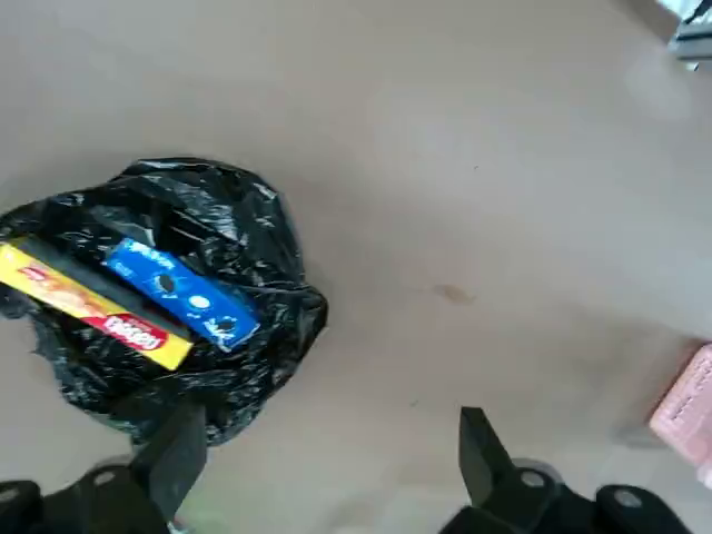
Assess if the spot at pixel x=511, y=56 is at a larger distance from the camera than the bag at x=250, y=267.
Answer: Yes.
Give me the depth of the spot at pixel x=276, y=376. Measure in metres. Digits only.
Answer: 0.582
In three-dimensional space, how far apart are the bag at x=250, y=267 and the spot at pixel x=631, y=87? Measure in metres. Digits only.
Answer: 0.600
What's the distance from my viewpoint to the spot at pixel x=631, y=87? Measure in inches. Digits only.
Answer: 24.5
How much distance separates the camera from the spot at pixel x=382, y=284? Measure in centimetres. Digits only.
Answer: 62.6
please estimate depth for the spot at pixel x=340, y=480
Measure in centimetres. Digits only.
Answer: 75.2
